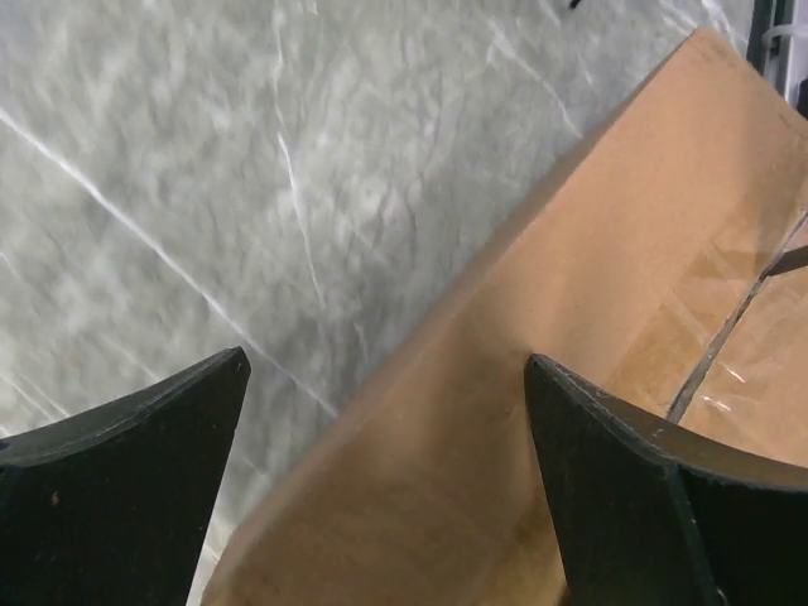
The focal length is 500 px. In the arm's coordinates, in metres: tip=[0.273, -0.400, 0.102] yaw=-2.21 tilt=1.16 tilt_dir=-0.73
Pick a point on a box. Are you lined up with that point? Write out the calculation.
Box: at (629, 259)
Spot straight below the gripper: (351, 391)
Gap right in the picture ~ 0.078 m
Gap up in the picture ~ 0.036 m
Picture right, in the arm's axes = (cos(yaw), sin(yaw)) = (cos(-2.21), sin(-2.21)) = (-0.597, -0.803)
Picture up, in the arm's axes = (-sin(yaw), cos(yaw)) = (0.803, -0.597)
Move = gap right * picture right + gap up * picture up = 0.078 * (-0.597, -0.803) + 0.036 * (0.803, -0.597) = (-0.018, -0.084) m
Target = tip + move = (0.273, -0.400) + (-0.018, -0.084) = (0.255, -0.484) m
Distance to move = sqrt((-0.018)**2 + (-0.084)**2) = 0.086 m
Lined up (within 0.02 m)? 0.086 >= 0.02, so no
